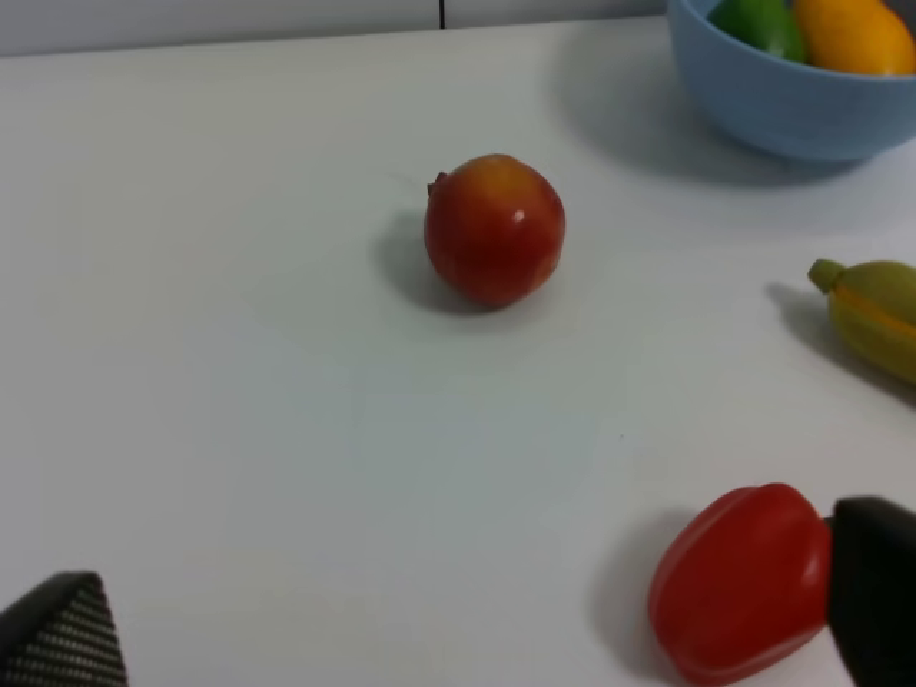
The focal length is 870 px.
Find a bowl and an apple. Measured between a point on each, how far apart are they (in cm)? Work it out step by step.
Bowl: pixel (795, 108), depth ≈ 45.8 cm
Apple: pixel (494, 231), depth ≈ 42.5 cm
Gap across the image ≈ 17.2 cm
Depth gap = 45.8 − 42.5 = 3.3 cm
Distance = √(gap across the image² + depth gap²) = √(17.2² + 3.3²) = 17.5 cm
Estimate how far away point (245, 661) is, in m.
0.34
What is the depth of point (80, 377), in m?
0.43
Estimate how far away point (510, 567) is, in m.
0.37
